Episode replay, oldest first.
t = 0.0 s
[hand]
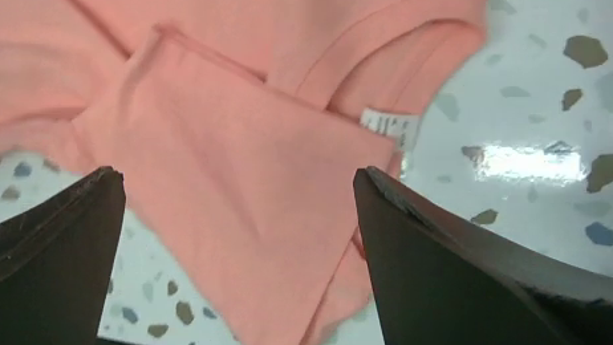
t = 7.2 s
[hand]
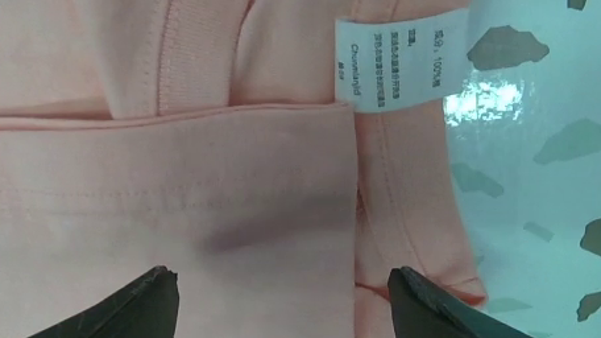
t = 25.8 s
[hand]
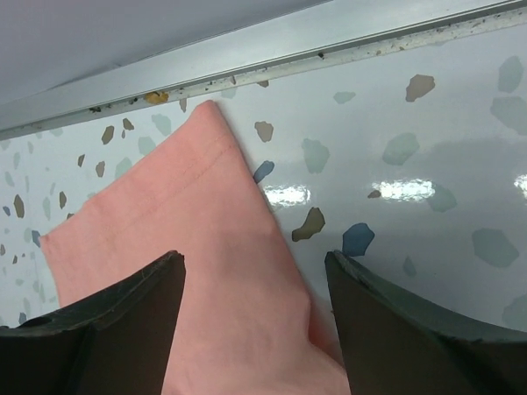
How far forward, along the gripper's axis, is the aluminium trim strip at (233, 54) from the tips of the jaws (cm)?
That'd be 9 cm.
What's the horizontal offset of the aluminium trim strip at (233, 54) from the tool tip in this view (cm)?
1 cm to the left, more or less.
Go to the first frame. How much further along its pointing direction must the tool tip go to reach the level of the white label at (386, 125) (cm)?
12 cm forward.
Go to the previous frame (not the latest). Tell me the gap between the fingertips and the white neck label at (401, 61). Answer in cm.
I'd put it at 7 cm.
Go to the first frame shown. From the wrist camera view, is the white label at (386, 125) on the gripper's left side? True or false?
false
